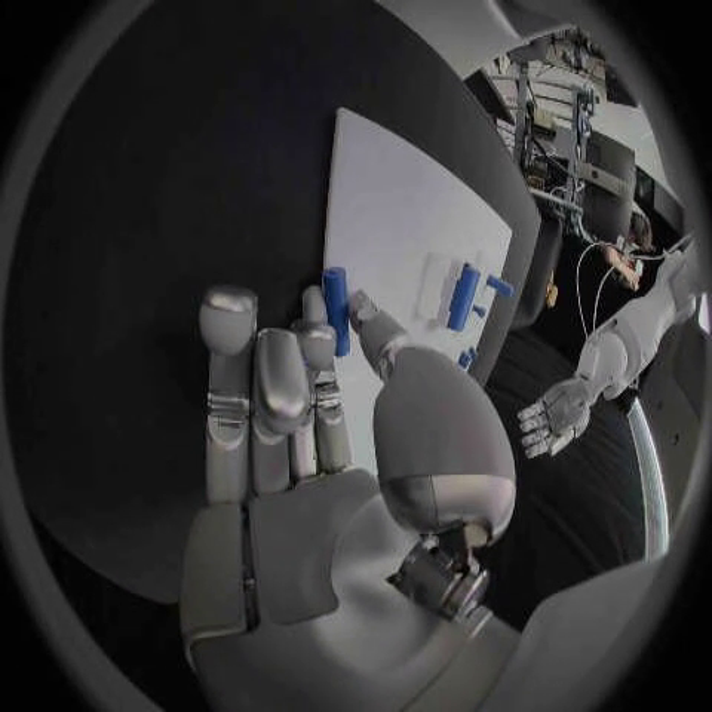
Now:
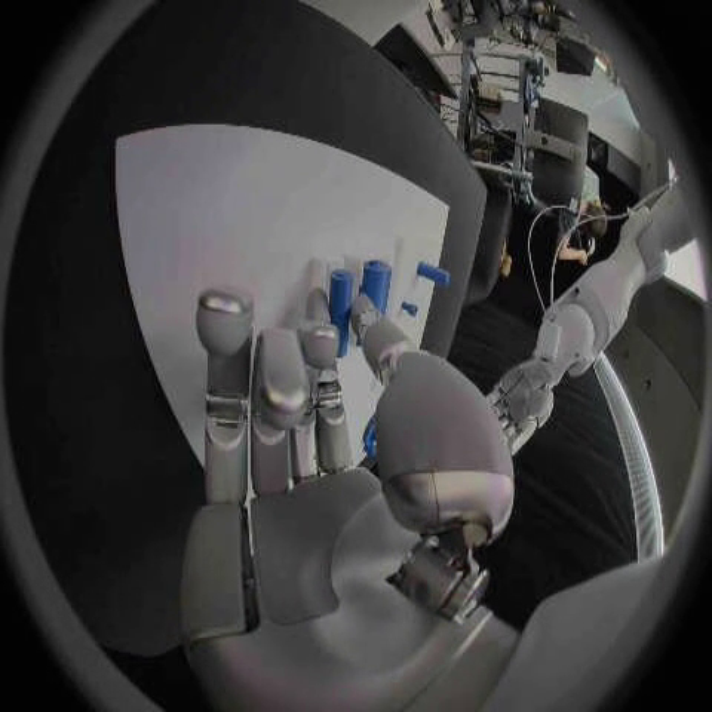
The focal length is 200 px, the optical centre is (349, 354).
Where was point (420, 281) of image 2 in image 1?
[488, 289]
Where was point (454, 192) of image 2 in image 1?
[515, 214]
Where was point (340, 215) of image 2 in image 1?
[449, 218]
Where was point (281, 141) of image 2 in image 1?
[425, 154]
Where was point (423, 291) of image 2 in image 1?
[488, 298]
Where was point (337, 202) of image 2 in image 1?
[448, 208]
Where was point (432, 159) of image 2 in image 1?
[504, 186]
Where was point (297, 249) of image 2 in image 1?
[424, 235]
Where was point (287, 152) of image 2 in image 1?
[427, 162]
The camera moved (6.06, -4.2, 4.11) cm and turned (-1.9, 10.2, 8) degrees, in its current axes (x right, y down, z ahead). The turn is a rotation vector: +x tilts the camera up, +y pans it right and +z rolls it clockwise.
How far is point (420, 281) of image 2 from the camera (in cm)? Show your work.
Match in image 1: (488, 289)
Lens distortion: too large to triangulate
Depth by eye ≈ 28.5 cm
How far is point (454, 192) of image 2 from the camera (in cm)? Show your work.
Match in image 1: (515, 214)
Lens distortion: too large to triangulate
Depth by eye ≈ 28.8 cm
